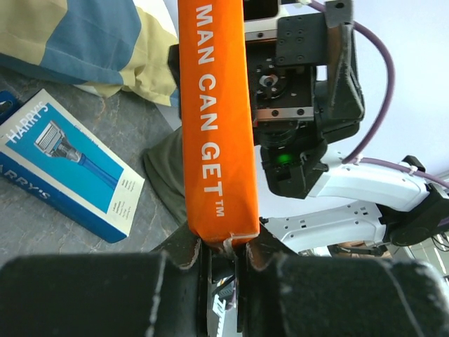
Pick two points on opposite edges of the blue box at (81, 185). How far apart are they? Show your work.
Physical span: about 18.8 cm
Edge pixels: (7, 118), (130, 229)
Span in the image = sqrt((130 - 7)^2 + (229 - 118)^2) = 166 px
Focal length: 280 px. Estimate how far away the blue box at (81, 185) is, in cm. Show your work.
Distance = focal length * physical span / span in the image = 280 * 18.8 / 166 = 31.7 cm
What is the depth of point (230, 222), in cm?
8.5
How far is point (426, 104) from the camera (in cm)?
64.7
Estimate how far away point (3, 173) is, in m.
0.283
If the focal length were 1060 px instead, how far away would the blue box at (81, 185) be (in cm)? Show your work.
Distance = focal length * physical span / span in the image = 1060 * 18.8 / 166 = 120.0 cm
